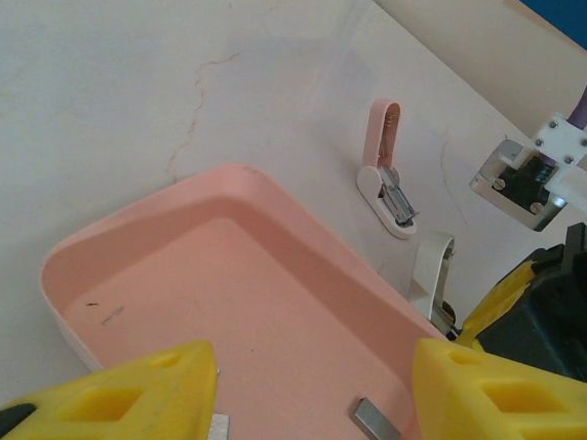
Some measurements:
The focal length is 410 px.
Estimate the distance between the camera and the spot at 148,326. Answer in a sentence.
The z-distance from the camera to the spot at 148,326 is 201 mm.
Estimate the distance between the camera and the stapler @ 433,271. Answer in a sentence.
The z-distance from the camera to the stapler @ 433,271 is 230 mm.
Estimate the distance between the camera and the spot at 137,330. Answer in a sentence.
The z-distance from the camera to the spot at 137,330 is 198 mm.
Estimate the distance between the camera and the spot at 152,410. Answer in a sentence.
The z-distance from the camera to the spot at 152,410 is 63 mm.
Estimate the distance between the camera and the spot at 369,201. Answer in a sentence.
The z-distance from the camera to the spot at 369,201 is 332 mm.
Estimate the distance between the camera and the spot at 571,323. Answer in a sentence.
The z-distance from the camera to the spot at 571,323 is 178 mm.
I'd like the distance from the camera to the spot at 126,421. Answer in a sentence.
Looking through the camera, the spot at 126,421 is about 61 mm away.
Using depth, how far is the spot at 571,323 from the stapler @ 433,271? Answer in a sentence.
The 3D distance between the spot at 571,323 and the stapler @ 433,271 comes to 71 mm.
